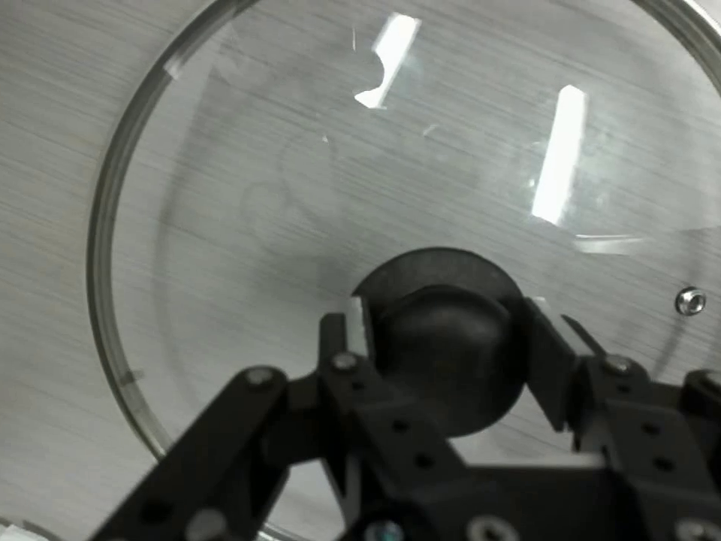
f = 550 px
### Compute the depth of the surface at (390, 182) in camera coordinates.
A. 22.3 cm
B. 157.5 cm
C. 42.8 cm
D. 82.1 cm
A

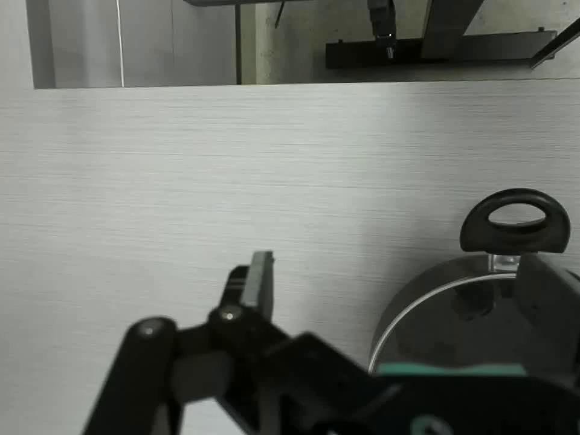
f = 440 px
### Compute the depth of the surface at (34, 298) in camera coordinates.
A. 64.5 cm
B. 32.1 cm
A

